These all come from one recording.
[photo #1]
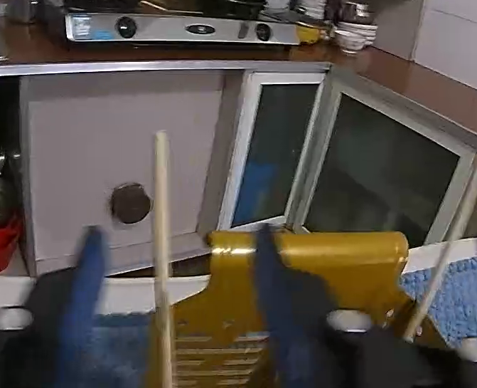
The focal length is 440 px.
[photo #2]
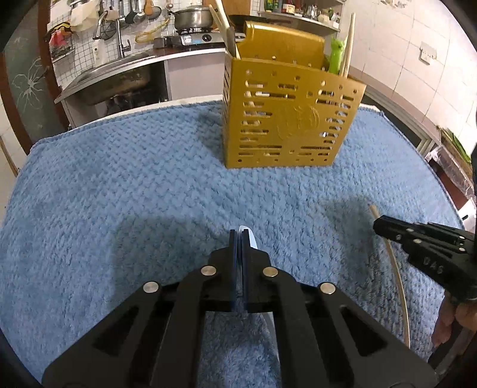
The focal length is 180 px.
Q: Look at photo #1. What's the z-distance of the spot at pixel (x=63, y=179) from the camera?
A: Somewhere near 1042 mm.
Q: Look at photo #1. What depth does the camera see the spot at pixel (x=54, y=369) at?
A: It's roughly 68 mm from the lens.
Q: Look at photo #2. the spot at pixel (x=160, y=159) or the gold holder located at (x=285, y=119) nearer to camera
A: Should be the gold holder located at (x=285, y=119).
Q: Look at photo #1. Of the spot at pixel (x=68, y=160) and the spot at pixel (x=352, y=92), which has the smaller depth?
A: The spot at pixel (x=68, y=160) sits closer.
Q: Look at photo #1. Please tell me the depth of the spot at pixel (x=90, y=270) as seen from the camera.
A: Somewhere near 100 mm.
